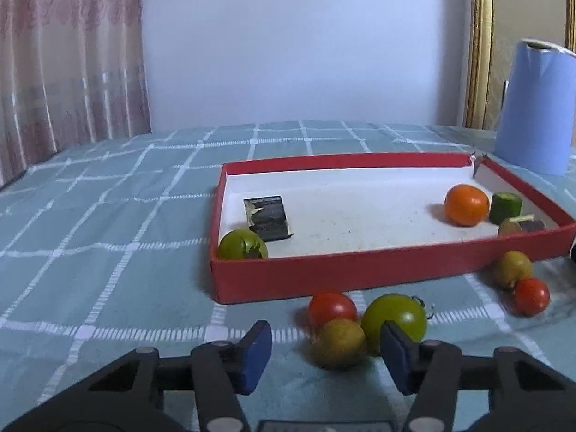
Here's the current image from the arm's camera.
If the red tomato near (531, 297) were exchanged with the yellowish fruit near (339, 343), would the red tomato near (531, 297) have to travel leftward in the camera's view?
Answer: yes
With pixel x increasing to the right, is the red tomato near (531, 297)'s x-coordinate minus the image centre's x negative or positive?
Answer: positive
